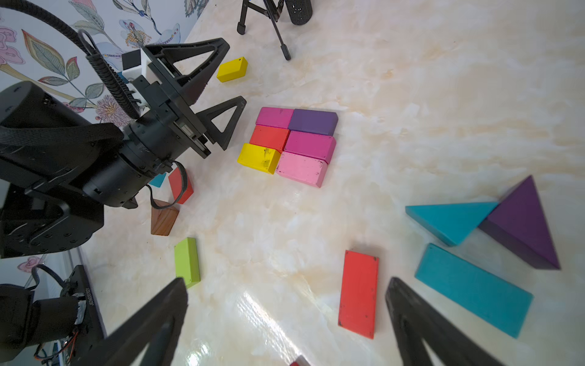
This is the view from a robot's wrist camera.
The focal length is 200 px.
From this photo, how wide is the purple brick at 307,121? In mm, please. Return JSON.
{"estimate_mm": 29}
